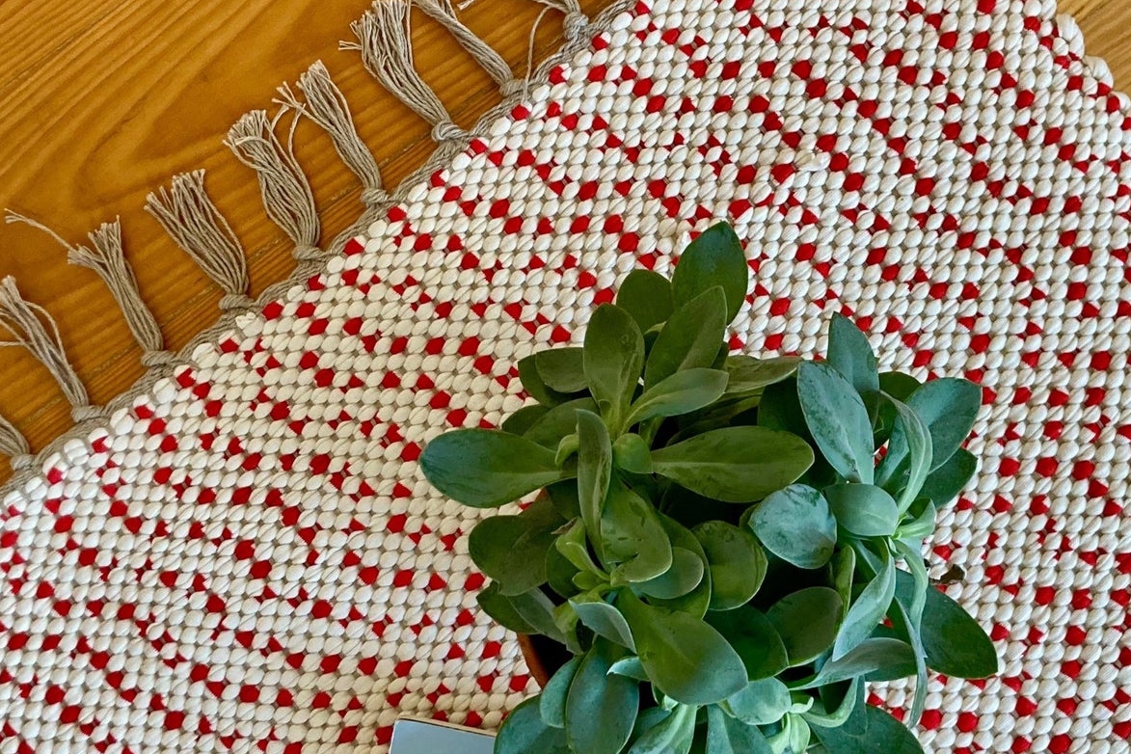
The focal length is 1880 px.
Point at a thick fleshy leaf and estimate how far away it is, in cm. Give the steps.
Pixel: (734, 462)
Opposite edges: (649, 466), (811, 460)
Size in the image = sqrt((811 - 649)^2 + (466 - 460)^2) = 162 px
True size ≈ 5.6 cm
Distance = focal length * true size / size in the image = 1880 * 5.6 / 162 = 65.0 cm
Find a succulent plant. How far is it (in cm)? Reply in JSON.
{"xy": [720, 545], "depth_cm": 65.9}
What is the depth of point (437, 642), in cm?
88.1
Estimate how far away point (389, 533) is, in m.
0.89
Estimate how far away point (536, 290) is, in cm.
89.6
